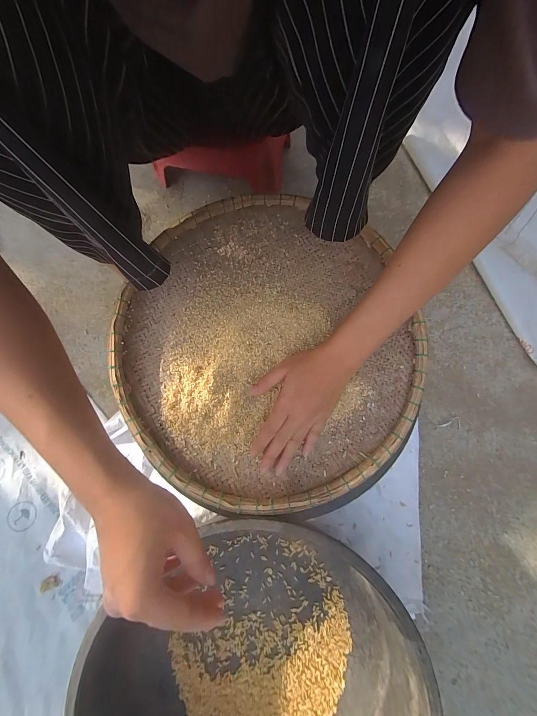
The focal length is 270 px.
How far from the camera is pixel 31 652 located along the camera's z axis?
1.322 feet

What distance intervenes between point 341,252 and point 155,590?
405mm

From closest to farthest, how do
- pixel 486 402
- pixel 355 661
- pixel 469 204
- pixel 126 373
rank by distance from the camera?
pixel 469 204 → pixel 126 373 → pixel 355 661 → pixel 486 402

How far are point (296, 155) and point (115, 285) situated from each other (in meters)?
0.447

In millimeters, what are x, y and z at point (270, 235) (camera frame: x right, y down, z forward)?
(3, -174, 391)

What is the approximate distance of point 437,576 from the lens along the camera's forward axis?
0.421 m

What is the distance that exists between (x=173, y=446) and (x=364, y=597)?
0.341 metres

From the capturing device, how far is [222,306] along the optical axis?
374 mm

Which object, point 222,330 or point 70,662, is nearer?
point 222,330

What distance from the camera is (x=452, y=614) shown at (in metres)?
0.411

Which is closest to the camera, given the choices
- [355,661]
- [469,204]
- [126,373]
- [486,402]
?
[469,204]

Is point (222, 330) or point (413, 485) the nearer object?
point (222, 330)

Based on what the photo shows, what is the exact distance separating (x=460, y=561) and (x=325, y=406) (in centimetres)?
35.9

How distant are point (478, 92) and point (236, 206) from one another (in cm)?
27.1

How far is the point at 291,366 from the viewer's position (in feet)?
1.053

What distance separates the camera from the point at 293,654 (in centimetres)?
39.0

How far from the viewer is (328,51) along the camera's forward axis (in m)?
0.179

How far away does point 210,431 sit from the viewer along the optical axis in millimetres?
342

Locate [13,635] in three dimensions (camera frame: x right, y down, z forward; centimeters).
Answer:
(-37.5, 40.9, 40.5)

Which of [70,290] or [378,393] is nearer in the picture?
[378,393]

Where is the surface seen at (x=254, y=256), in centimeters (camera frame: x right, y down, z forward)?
(-1.9, -14.3, 38.7)

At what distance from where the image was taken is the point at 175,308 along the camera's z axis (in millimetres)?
372

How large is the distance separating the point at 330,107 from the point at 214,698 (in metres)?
0.699
